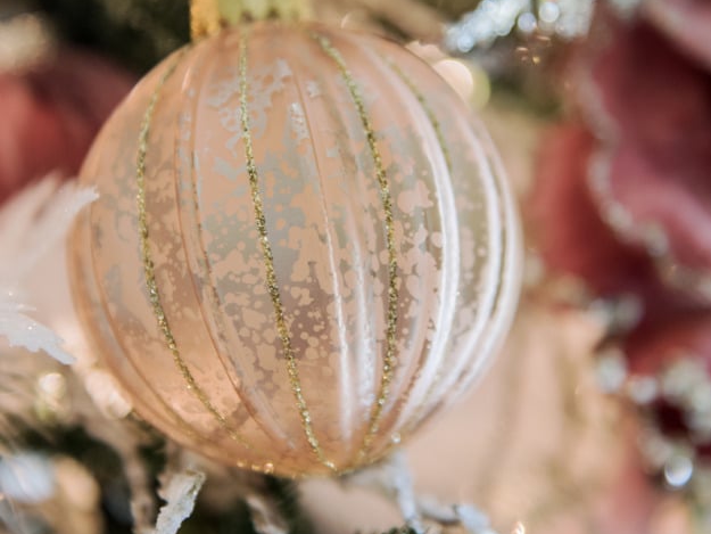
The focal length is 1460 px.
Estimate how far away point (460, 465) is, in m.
0.354
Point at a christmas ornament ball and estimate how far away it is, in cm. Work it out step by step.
Location: (294, 248)
Opposite edges: (280, 473), (307, 24)
Span in pixels = √((307 − 280)² + (473 − 24)²) = 450 px
Physical span ≈ 7.5 cm
Distance from the camera = focal length × physical span ÷ span in pixels = 1460 × 7.5 ÷ 450 = 24.3 cm
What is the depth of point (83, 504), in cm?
30.4
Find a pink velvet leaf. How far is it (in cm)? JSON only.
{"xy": [670, 165], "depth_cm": 35.1}
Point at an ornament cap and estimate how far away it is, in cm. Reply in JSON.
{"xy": [245, 2], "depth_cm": 26.6}
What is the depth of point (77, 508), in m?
0.304
